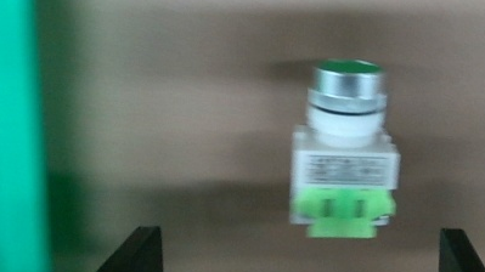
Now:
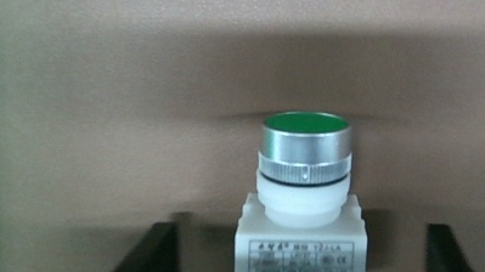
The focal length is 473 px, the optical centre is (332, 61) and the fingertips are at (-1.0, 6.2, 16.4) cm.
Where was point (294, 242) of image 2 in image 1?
[340, 157]
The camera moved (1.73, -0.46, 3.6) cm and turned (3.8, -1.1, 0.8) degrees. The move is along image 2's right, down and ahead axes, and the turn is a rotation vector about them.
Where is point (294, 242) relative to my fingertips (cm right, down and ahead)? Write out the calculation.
In image 1: (340, 157)
Lens distortion: small
With the camera's turn undone = (340, 157) rotated by (-3.8, 1.1, -0.8) degrees = (351, 190)
Disparity in x = 351 - 294 = 57 px
Pixels from centre = 351 - 332 = 19 px
Depth = (focal length · move right - pixels from centre · move ahead) / disparity = (473 · 1.73 - 19 · 3.6) / 57 = (818.29 - 68.4) / 57 = 749.89 / 57 = 13.2 cm
Right of the camera = (x - centre x) · depth / focal length = (294 - 332) · 13.2 / 473 = -1.1 cm
Down from the camera = (y - centre y) · depth / focal length = (242 - 61) · 13.2 / 473 = 5.1 cm
Offset = (right, down, depth) - fingertips = (-1.1, 5.1, 13.2) - (-1.0, 6.2, 16.4) = (-0.1, -1.1, -3.2) cm
Between the fingers? maybe
